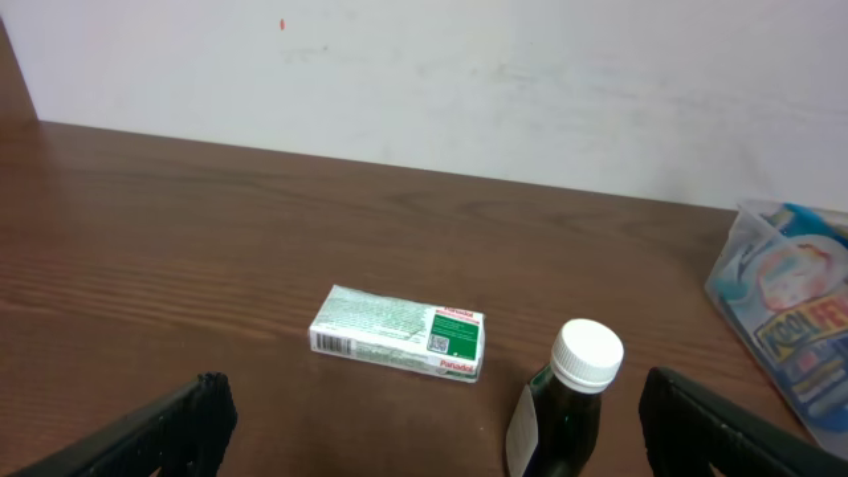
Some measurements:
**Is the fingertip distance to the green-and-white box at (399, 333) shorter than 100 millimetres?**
no

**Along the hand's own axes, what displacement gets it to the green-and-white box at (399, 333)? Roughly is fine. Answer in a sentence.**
The hand-frame displacement from the fingertips to the green-and-white box at (399, 333) is 20 millimetres to the left, 122 millimetres down and 175 millimetres forward.

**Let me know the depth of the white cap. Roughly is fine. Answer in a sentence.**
The photo places the white cap at a depth of 195 millimetres.

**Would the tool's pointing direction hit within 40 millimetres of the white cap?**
no

